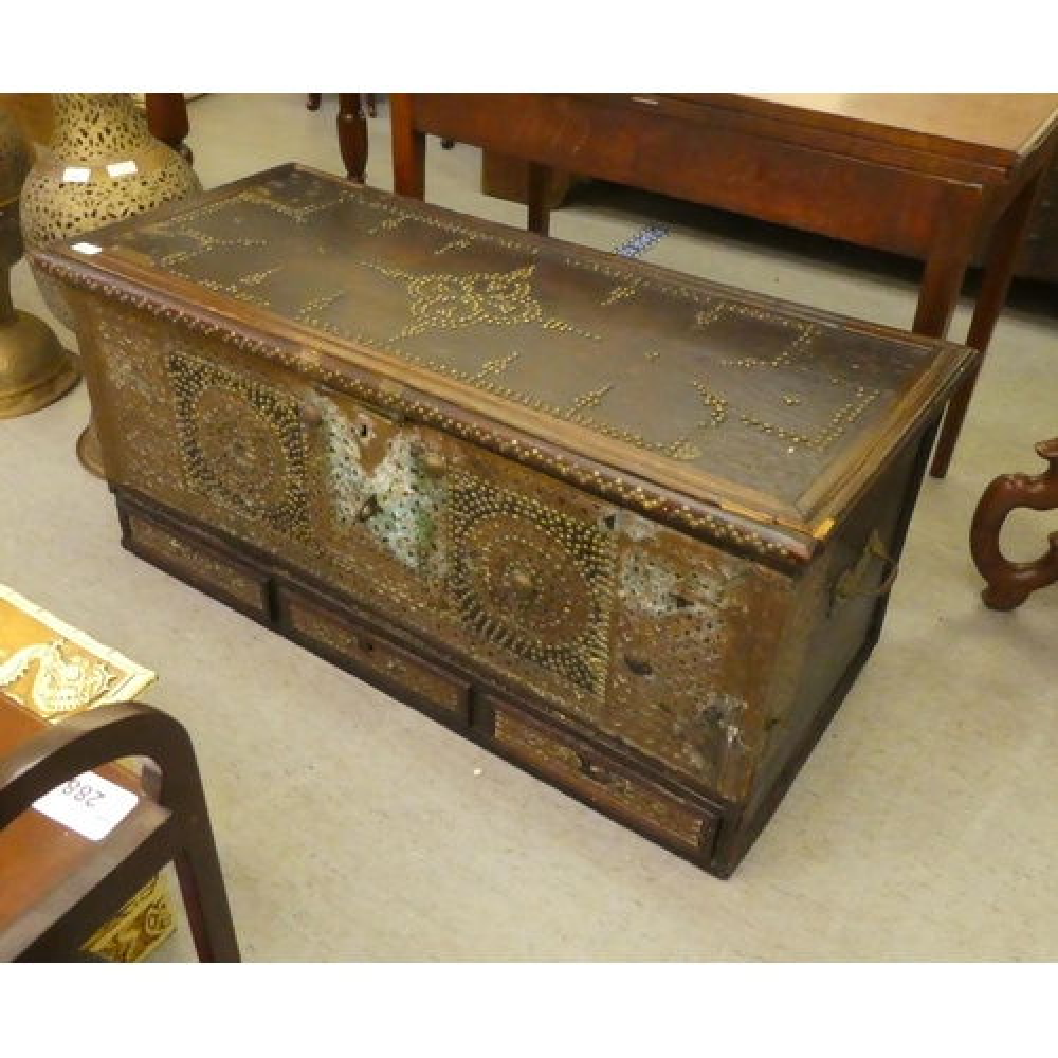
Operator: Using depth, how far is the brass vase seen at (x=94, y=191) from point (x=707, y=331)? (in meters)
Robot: 0.91 m
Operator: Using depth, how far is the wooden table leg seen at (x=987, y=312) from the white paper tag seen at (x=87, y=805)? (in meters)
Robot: 1.46 m
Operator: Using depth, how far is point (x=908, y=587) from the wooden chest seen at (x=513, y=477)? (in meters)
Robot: 0.78 m
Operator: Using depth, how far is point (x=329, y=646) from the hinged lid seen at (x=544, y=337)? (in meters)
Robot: 0.51 m
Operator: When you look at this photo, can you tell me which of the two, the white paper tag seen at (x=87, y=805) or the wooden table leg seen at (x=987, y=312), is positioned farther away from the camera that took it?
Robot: the wooden table leg
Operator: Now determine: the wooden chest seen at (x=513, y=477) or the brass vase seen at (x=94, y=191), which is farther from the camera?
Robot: the brass vase
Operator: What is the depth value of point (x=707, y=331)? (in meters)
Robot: 1.92 m
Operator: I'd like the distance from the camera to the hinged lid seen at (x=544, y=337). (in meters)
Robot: 1.90 m
